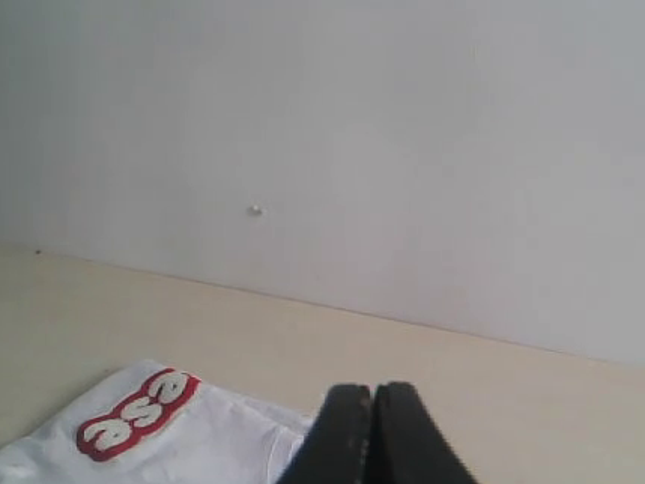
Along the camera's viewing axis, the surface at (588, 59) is 66.4 centimeters out.
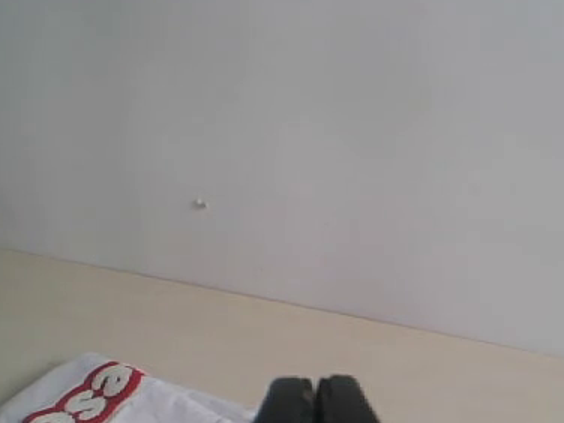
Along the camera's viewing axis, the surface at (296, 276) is 89.7 centimeters out.
